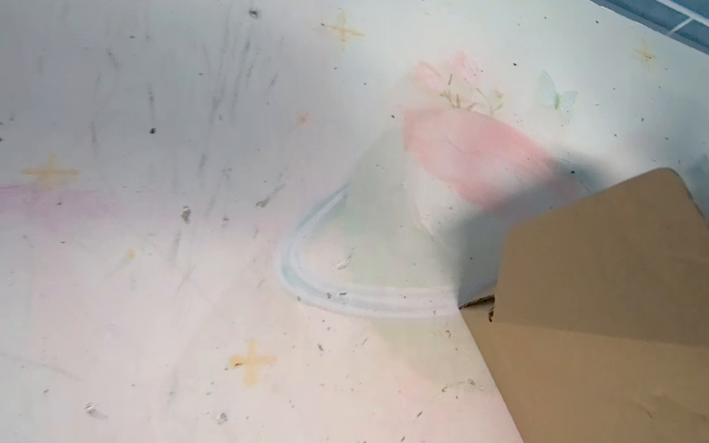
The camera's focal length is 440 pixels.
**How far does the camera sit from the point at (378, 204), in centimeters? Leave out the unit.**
29.8

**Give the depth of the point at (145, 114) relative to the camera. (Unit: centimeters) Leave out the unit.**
26.6

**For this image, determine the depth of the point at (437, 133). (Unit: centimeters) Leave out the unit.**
32.9

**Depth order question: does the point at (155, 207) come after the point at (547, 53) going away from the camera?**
No

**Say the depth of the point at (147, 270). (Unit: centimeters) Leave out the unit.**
24.5

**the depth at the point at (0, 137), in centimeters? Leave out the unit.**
24.0

